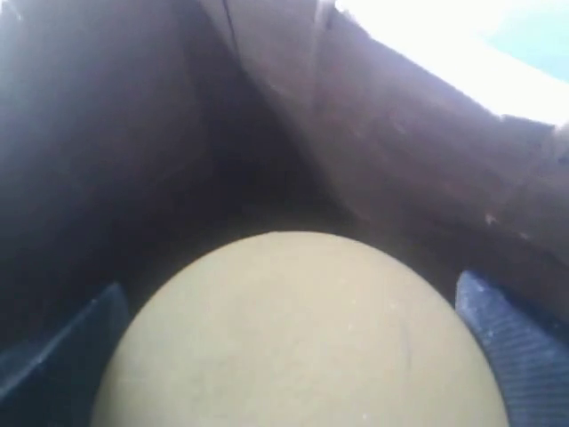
how far away is the spot at pixel column 508, row 378 from the camera in this shot
(Unit: mm)
Answer:
99 millimetres.
Find the distance between the spot at pixel column 54, row 411 and the camera. (Unit: mm)
Answer:
89 millimetres.
depth from camera for the spot at pixel column 566, row 311
(Unit: mm)
Answer:
151 millimetres.
Is the spot at pixel column 518, row 409 nearer the camera than the spot at pixel column 565, row 66 is? True or false?
Answer:
True.
Please report the distance between the lens and the spot at pixel column 565, row 60. (Unit: mm)
Answer:
519 millimetres.
Camera distance of the spot at pixel column 59, row 323? (Unit: mm)
Answer:
96 millimetres.
